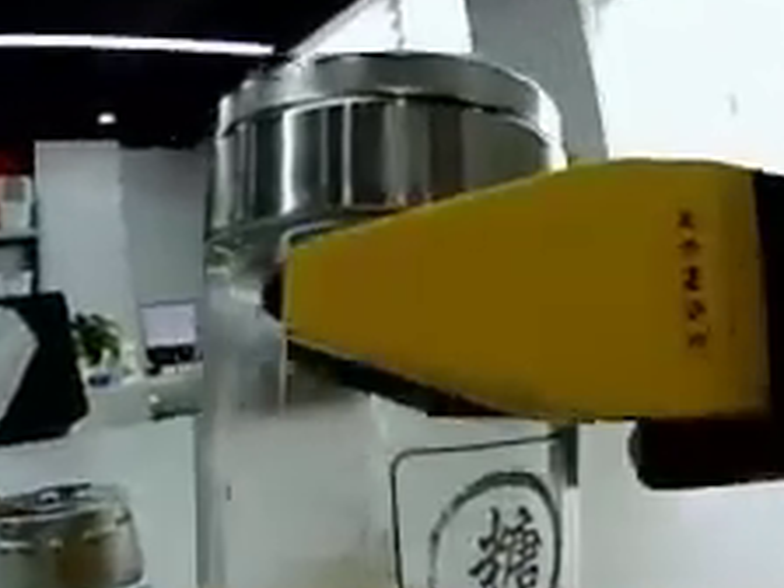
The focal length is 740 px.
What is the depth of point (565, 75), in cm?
279.0
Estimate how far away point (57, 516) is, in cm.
16.0
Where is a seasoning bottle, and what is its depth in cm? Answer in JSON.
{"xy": [390, 551], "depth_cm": 8.2}
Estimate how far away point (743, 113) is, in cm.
222.5
